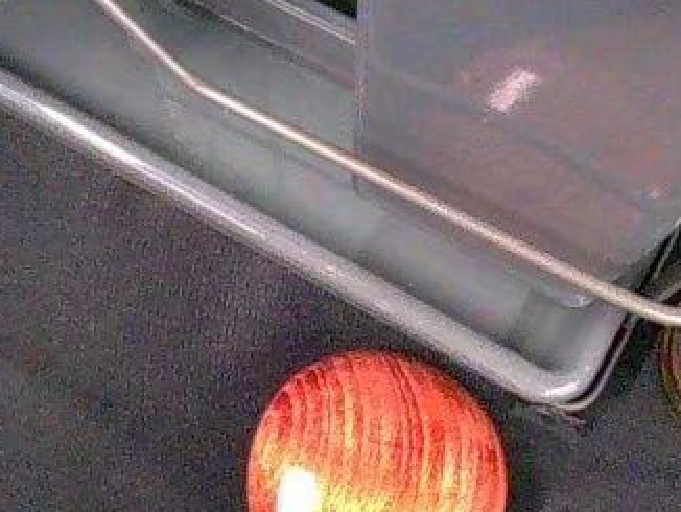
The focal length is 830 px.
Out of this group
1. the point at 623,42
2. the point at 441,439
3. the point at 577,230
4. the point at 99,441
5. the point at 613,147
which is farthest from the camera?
the point at 99,441

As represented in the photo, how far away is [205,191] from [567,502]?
0.121 metres

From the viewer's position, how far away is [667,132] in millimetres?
114

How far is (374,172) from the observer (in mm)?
151

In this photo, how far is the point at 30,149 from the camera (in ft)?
0.767

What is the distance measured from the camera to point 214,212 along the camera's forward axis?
0.211m

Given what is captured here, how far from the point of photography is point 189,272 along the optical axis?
0.222m

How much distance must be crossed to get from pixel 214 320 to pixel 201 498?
0.154 feet

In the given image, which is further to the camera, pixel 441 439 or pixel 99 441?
pixel 99 441

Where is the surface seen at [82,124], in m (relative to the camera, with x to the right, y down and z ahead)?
(-0.069, -0.035, 0.217)

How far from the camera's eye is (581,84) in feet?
0.377

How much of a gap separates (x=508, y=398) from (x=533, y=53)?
12.1cm

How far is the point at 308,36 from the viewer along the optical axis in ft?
0.762

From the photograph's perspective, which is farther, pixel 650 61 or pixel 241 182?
pixel 241 182

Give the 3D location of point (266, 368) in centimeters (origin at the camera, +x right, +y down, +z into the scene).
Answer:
(-2.0, 3.0, 21.6)

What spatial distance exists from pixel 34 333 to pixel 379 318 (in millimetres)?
94

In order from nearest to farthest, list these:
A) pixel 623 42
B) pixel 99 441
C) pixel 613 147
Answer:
pixel 623 42 → pixel 613 147 → pixel 99 441

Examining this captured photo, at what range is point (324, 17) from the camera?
232 millimetres

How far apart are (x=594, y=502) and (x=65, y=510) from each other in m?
0.136

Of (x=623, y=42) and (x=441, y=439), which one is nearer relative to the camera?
(x=623, y=42)

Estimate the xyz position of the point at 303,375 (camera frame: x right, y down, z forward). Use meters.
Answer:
(-0.009, 0.030, 0.204)

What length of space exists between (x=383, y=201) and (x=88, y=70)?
0.311 ft

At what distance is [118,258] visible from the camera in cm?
22.4
